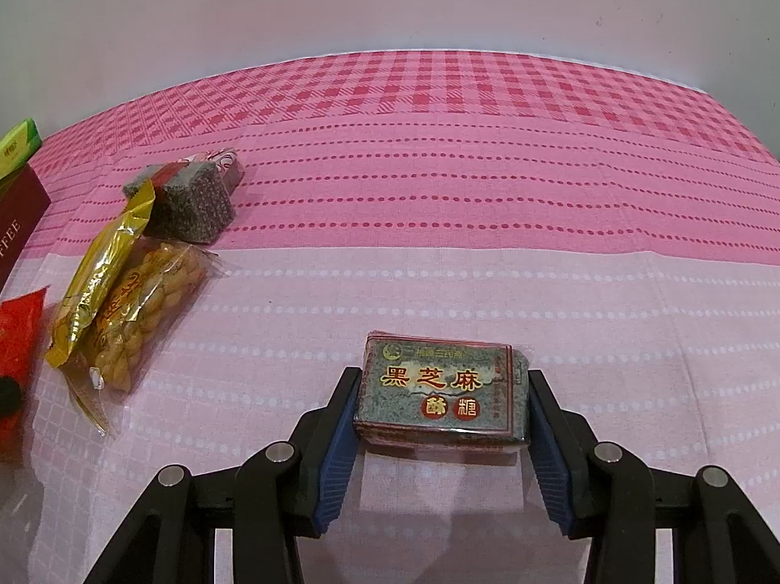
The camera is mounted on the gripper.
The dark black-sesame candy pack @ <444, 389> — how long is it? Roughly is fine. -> 5 centimetres.
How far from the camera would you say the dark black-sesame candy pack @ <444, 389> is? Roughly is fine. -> That's 10 centimetres.
